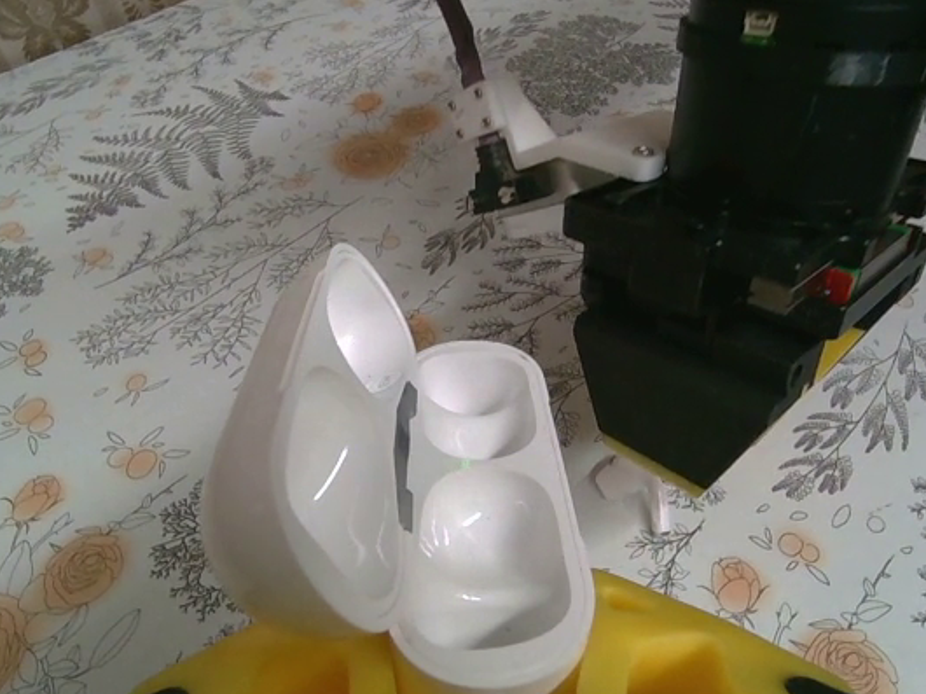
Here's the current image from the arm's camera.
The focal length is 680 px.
Depth reading at the charging case?
1: 46.6 centimeters 2: 25.3 centimeters 3: 13.7 centimeters 4: 7.4 centimeters
=> 4
Grasp planning: width of the charging case?
1: 4.1 centimeters 2: 2.5 centimeters
=> 1
